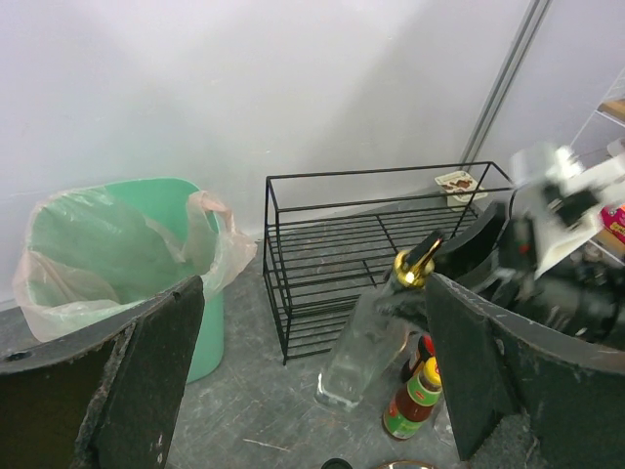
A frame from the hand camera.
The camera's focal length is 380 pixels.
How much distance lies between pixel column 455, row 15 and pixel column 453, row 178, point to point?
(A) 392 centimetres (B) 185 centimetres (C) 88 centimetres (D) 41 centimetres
(D) 41 centimetres
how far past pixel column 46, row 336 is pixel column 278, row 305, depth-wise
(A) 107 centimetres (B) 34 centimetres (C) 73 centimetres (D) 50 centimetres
(B) 34 centimetres
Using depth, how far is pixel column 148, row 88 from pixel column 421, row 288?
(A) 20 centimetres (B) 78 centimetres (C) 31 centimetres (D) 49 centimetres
(D) 49 centimetres
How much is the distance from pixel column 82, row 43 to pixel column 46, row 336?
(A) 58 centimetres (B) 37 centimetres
(B) 37 centimetres
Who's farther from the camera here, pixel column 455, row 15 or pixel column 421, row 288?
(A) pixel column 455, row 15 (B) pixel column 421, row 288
(A) pixel column 455, row 15
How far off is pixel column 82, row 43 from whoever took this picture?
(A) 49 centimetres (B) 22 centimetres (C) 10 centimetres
(A) 49 centimetres
